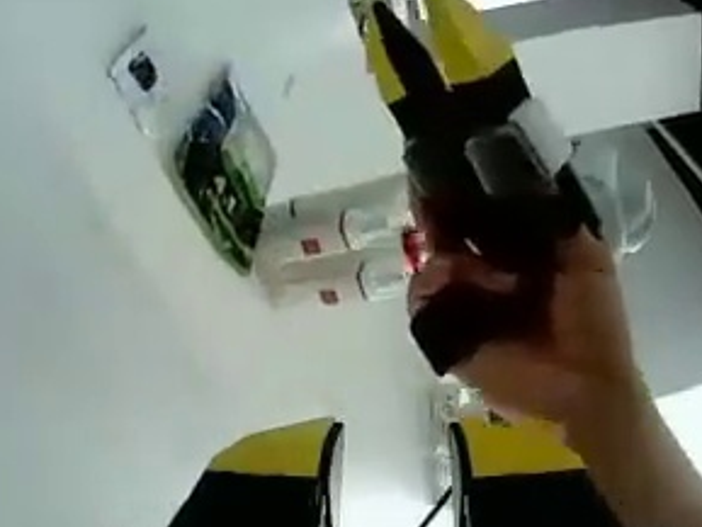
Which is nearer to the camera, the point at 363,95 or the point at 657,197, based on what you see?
the point at 363,95

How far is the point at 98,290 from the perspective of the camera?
243 mm

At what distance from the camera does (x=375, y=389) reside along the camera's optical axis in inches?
28.07

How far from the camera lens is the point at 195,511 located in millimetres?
76

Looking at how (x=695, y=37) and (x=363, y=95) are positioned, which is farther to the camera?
(x=695, y=37)

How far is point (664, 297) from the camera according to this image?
260.7cm

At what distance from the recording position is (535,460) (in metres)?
0.094

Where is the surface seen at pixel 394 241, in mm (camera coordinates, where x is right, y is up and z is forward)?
(37, 18, 431)

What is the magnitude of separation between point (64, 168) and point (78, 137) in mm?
22

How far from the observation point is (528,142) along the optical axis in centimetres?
20.7

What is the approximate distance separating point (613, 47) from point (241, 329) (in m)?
2.853

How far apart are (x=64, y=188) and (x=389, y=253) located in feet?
0.888

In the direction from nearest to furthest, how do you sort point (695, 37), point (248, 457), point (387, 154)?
1. point (248, 457)
2. point (387, 154)
3. point (695, 37)

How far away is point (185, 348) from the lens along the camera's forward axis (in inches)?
12.27

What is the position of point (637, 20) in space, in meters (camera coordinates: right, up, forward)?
(1.614, 1.326, 2.322)

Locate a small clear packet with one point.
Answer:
[139, 74]

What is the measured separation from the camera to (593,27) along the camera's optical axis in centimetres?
238.7

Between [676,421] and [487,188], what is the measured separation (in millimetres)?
2611
